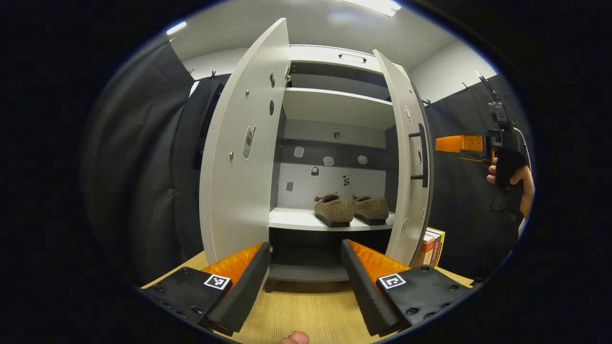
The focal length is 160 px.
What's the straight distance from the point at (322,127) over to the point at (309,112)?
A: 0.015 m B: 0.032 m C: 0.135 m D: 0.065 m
C
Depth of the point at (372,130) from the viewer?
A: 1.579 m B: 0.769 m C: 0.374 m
B
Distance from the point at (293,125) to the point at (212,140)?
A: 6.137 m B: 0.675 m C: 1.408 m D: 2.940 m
B
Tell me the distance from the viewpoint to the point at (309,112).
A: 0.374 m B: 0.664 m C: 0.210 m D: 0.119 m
B
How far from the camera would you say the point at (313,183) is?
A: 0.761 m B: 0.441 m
A
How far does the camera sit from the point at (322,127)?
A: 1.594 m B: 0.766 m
B
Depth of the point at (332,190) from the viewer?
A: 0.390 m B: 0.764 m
B
